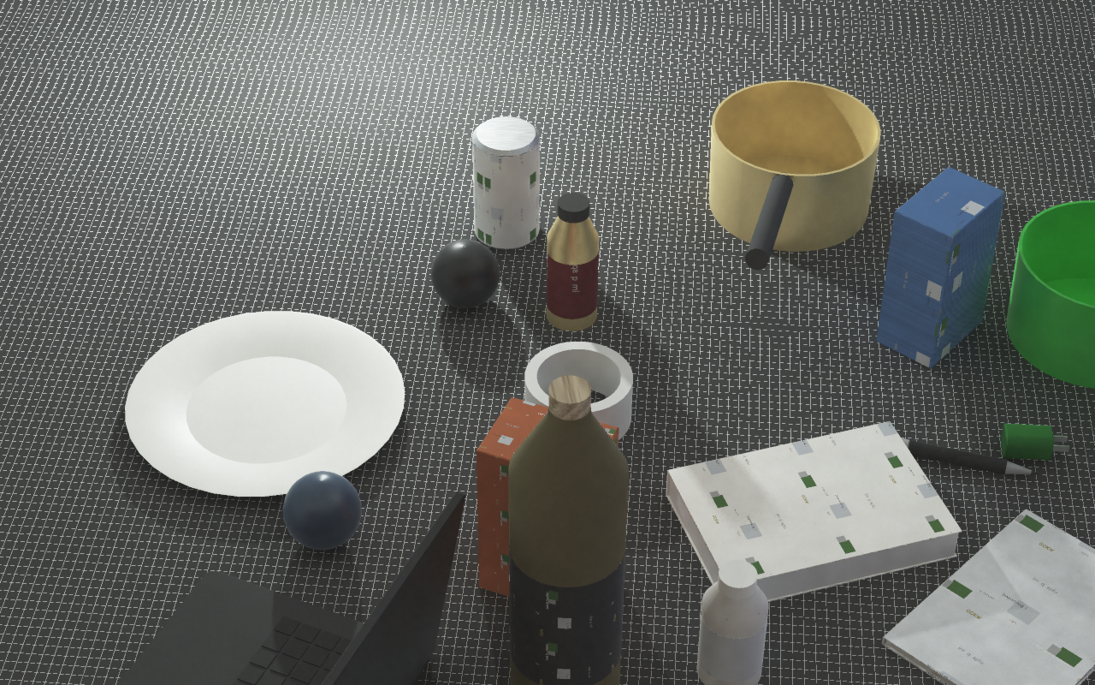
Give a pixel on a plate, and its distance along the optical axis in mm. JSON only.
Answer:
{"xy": [263, 402], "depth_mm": 1922}

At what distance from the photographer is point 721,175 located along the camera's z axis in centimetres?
210.2

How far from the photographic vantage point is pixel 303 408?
1.917 meters

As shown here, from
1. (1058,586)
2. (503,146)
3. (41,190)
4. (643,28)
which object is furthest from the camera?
(643,28)

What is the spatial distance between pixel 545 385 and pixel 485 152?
0.837 feet

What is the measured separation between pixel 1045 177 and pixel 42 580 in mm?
1116

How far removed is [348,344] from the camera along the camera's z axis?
6.472 feet

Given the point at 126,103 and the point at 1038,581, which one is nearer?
the point at 1038,581

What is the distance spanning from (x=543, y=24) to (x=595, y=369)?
645 mm

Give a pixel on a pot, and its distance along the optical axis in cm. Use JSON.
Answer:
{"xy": [791, 145], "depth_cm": 221.8}

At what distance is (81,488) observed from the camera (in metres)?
1.841

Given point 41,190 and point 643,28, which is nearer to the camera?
point 41,190

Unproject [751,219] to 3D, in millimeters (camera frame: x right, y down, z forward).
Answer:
(205, -123, 2097)

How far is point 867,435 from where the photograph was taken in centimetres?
185.3

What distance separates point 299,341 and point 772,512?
1.617 ft

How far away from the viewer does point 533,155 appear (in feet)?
6.703

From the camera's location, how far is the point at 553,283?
1.981 metres

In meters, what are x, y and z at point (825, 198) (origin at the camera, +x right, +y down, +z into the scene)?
(0.275, -0.142, 2.066)

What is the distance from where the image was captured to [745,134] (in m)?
2.196
